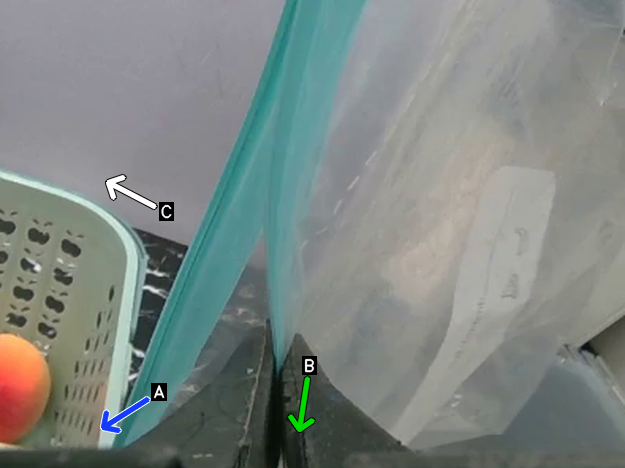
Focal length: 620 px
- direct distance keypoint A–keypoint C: 21.7 in
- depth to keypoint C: 30.1 in
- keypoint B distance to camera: 3.5 in
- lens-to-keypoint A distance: 10.2 in
